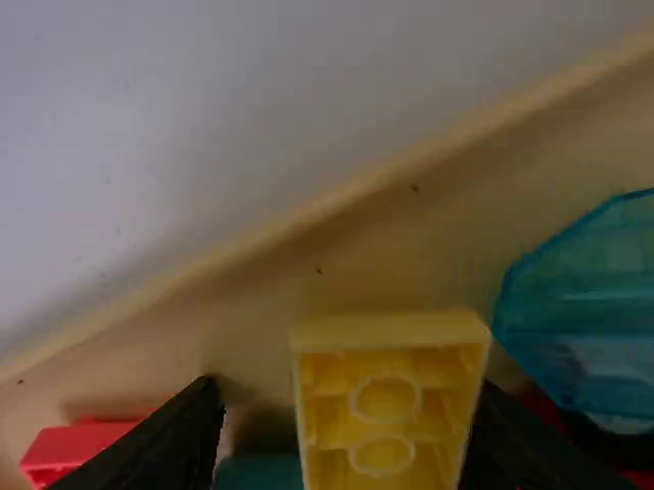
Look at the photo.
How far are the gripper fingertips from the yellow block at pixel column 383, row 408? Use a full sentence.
The separation between the fingertips and the yellow block at pixel column 383, row 408 measures 1.0 inches.

